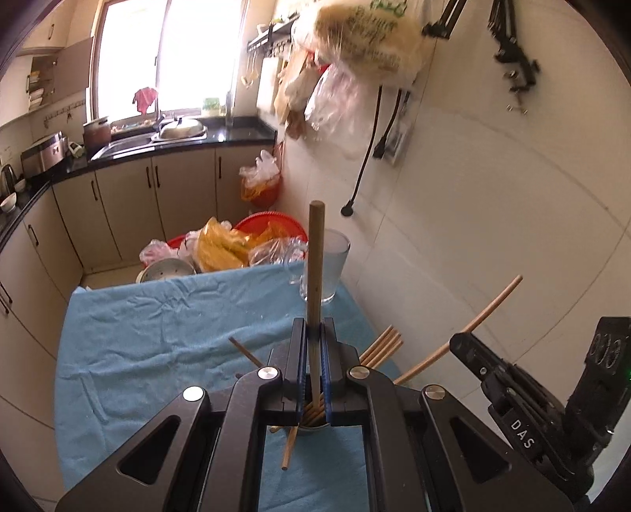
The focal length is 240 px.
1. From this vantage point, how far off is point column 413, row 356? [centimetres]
around 54.4 cm
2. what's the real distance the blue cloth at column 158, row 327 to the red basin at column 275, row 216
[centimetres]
around 63.4 cm
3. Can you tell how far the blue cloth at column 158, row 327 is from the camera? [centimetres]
around 40.0 cm
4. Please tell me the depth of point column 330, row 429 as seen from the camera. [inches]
around 13.0 in
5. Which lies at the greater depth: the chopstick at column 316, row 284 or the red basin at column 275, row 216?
the red basin
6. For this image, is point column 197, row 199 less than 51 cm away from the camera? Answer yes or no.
no
